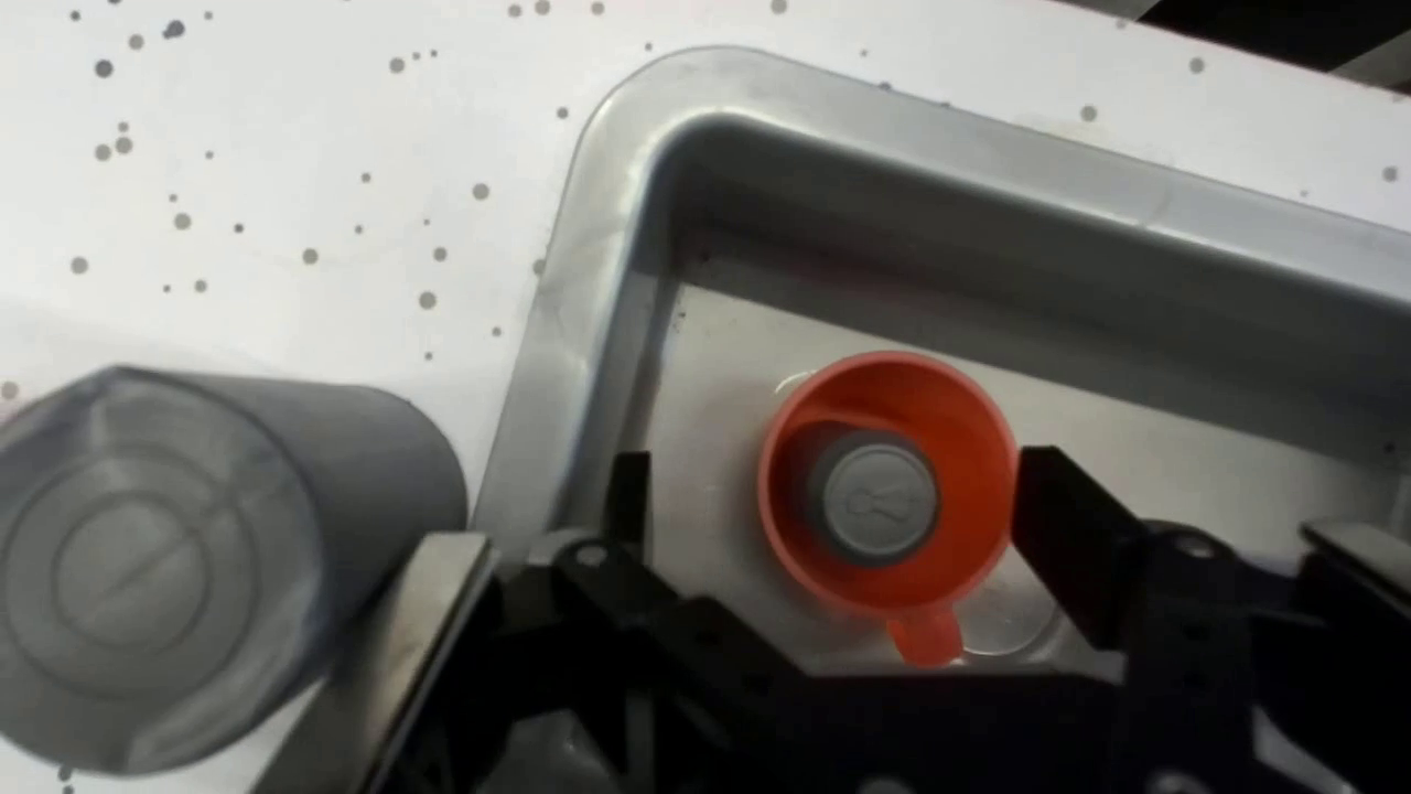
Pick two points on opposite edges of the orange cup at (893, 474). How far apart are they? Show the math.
Real size ≈ 5.7 cm
Edge pixels: (837, 605), (942, 362)
Size in pixels = √((942 − 837)² + (605 − 362)²) = 265 px
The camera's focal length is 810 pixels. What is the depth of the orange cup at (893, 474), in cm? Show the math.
Distance = focal length × real size ÷ size in pixels = 810 × 5.7 ÷ 265 = 17.4 cm
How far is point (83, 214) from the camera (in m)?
0.150
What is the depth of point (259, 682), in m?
0.093
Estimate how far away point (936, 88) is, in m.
0.152
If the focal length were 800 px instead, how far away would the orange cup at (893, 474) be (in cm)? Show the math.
Distance = focal length × real size ÷ size in pixels = 800 × 5.7 ÷ 265 = 17.2 cm
